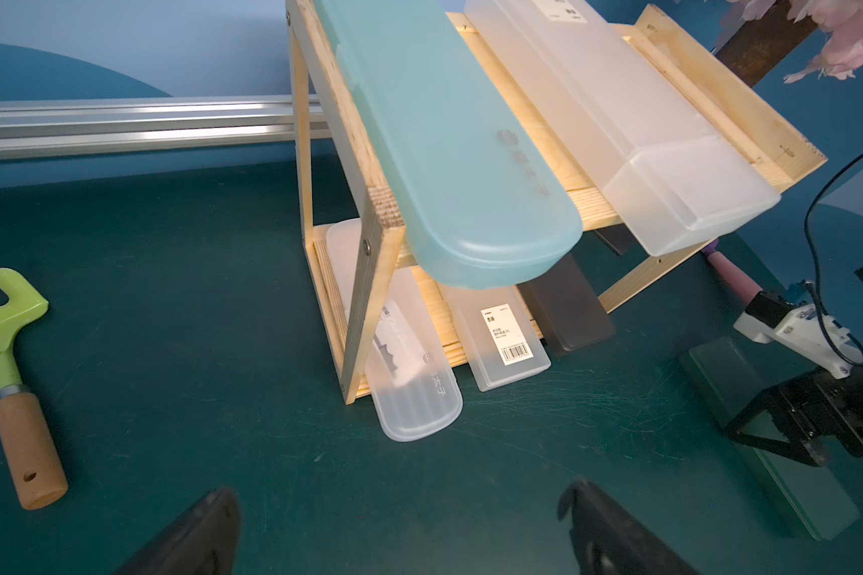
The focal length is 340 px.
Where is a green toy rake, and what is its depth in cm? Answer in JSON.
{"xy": [22, 454], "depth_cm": 22.4}
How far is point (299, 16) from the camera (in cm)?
16.6
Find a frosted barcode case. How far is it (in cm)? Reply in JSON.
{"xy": [492, 324], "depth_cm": 31.7}
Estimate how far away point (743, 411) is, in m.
0.348
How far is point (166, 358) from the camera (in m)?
0.291
